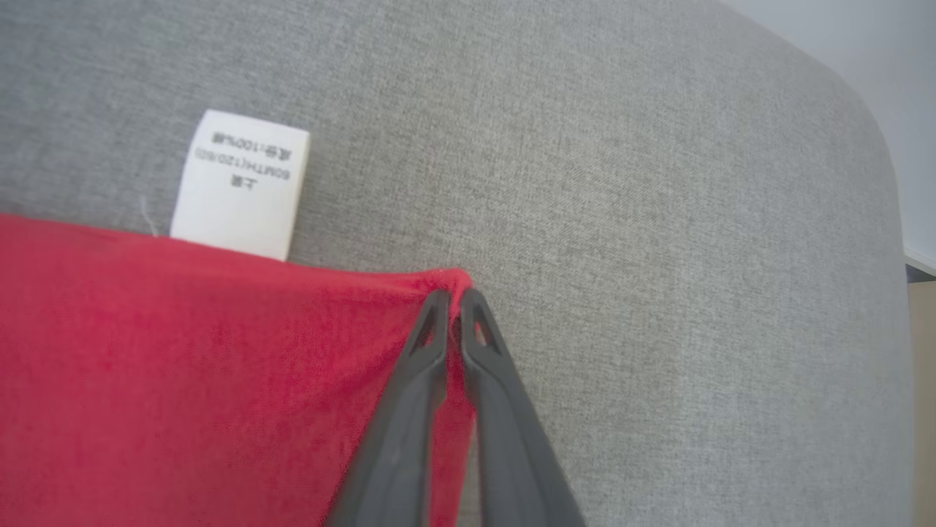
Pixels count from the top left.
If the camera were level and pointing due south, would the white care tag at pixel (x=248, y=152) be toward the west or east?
East.
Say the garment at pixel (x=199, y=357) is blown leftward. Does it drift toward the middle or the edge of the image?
The edge.
